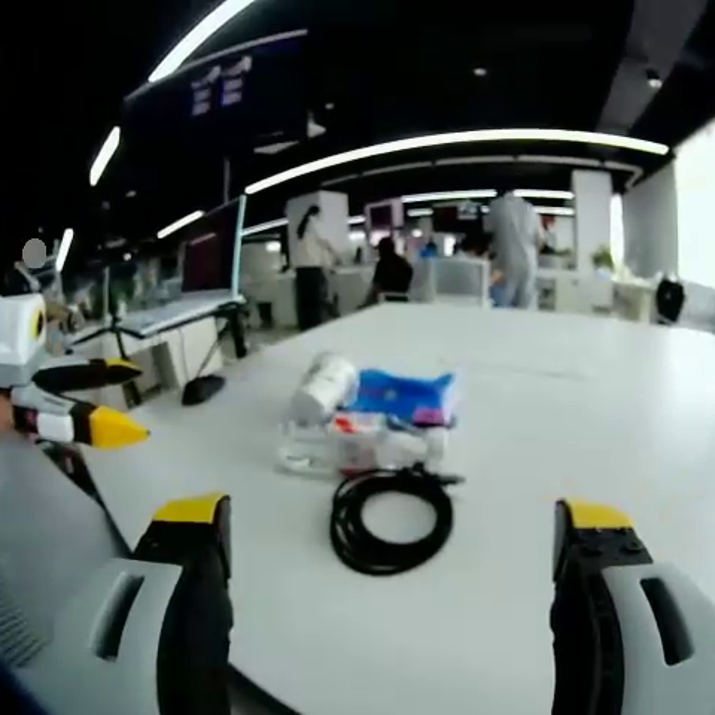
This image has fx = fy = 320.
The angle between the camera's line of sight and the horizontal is 19 deg.
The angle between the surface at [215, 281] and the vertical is 13 deg.
